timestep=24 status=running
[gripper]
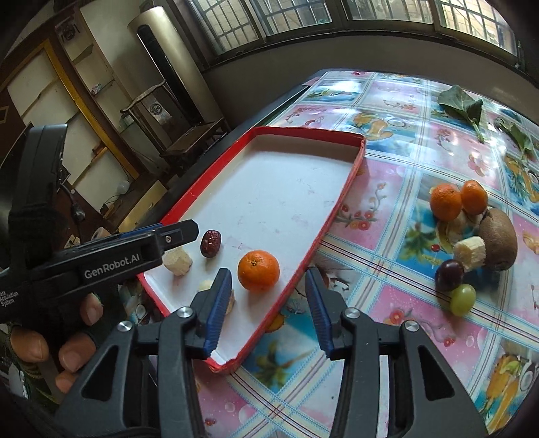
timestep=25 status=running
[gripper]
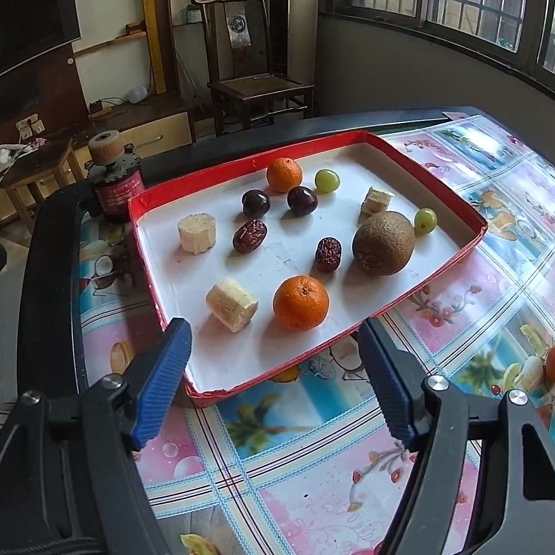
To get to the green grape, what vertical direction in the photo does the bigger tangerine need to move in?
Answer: Up
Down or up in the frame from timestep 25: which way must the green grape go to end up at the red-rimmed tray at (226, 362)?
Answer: Down
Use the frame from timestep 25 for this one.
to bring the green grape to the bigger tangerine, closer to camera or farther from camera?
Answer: Closer
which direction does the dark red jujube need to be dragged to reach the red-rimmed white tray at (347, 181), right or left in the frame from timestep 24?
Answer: Right
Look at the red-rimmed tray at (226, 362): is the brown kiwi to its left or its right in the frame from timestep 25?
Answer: Right
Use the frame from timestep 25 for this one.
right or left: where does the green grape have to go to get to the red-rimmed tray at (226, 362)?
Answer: Left
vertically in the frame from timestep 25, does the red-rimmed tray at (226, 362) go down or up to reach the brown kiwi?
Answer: Up
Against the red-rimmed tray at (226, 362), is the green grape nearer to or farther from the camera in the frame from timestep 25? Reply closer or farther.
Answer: Farther
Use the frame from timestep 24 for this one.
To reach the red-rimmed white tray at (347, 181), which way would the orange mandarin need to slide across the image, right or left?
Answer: Right
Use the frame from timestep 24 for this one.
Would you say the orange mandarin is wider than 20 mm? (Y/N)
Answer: Y
